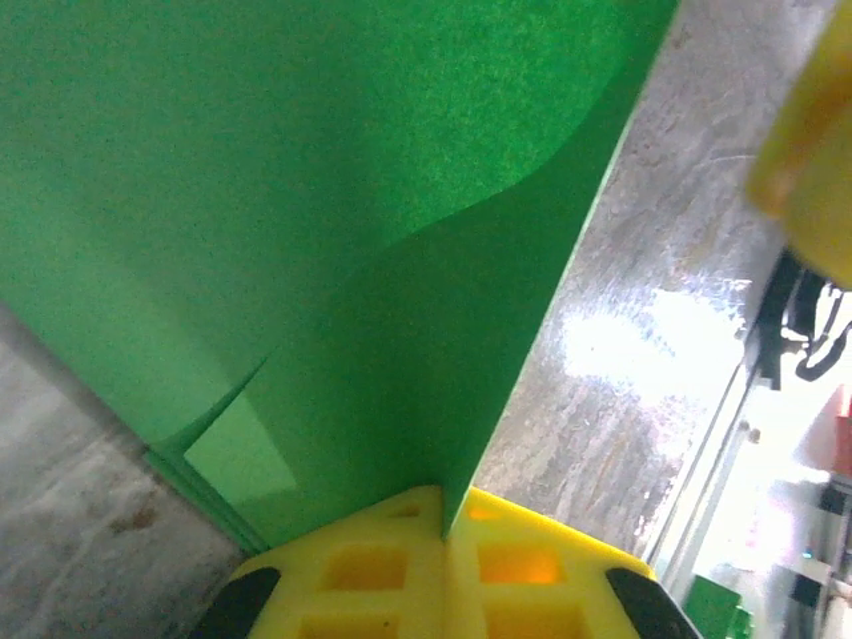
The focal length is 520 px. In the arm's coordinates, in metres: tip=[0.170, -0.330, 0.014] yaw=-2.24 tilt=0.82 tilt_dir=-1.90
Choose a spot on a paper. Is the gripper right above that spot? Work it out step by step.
Paper: pixel (334, 200)
Spot straight below the gripper: (426, 509)
Gap right in the picture: about -0.020 m
Gap up in the picture: about 0.054 m
Picture right, in the arm's axes = (cos(yaw), sin(yaw)) = (cos(-2.24), sin(-2.24)) = (-0.620, -0.784)
Picture up, in the arm's axes = (-sin(yaw), cos(yaw)) = (0.784, -0.620)
Move = gap right * picture right + gap up * picture up = -0.020 * (-0.620, -0.784) + 0.054 * (0.784, -0.620) = (0.055, -0.018) m
New position = tip + move = (0.170, -0.330) + (0.055, -0.018) = (0.225, -0.348) m
Distance to move = sqrt(0.055^2 + (-0.018)^2) = 0.058 m
Lined up (within 0.02 m)? 0.058 >= 0.02, so no
